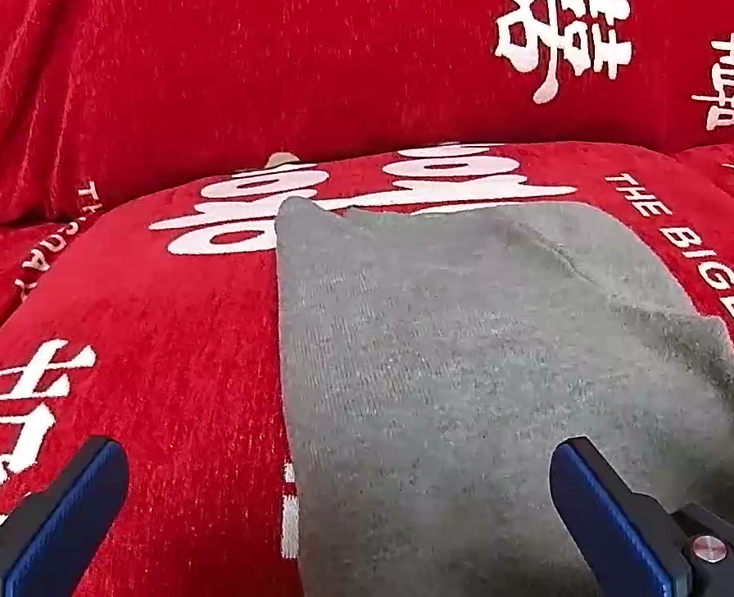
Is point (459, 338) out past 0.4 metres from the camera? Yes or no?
no
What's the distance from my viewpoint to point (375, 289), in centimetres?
24.5 centimetres
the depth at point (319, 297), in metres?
0.247 metres
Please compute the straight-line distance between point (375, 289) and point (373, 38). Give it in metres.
0.353 metres
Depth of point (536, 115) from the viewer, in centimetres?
53.9 centimetres
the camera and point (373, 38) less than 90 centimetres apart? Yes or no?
yes
